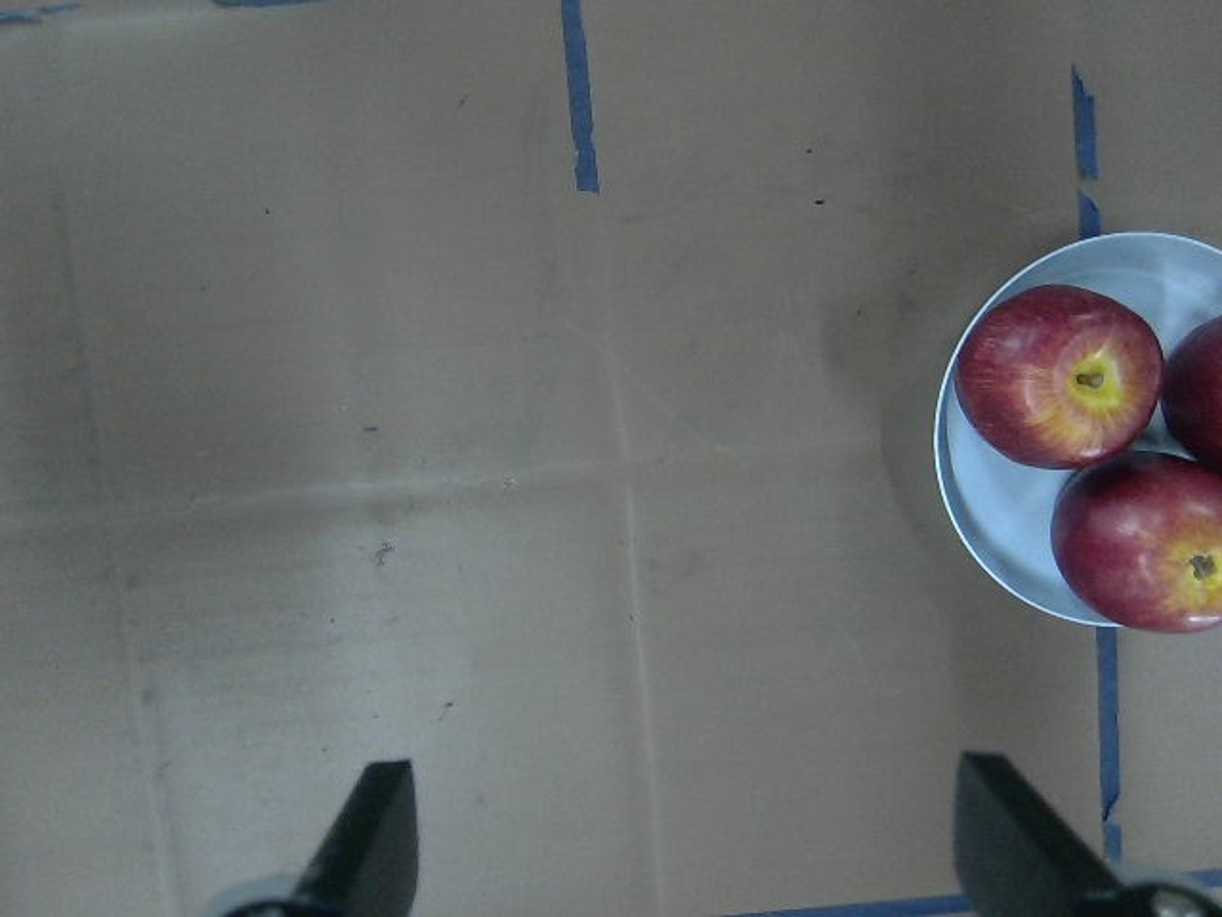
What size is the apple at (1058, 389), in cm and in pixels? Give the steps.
True size ~ 7.6 cm
Edges: (1058, 285), (1058, 467)
Apparent size = 467 - 285 = 182 px
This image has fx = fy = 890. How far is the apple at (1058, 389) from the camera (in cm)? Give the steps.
Distance from the camera = focal length * true size / apparent size = 890 * 7.6 / 182 = 37.2 cm
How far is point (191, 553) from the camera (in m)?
0.43
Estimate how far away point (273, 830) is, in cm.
44.6
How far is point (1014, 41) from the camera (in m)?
0.41
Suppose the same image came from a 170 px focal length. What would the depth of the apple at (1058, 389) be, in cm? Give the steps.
Distance from the camera = focal length * true size / apparent size = 170 * 7.6 / 182 = 7.1 cm
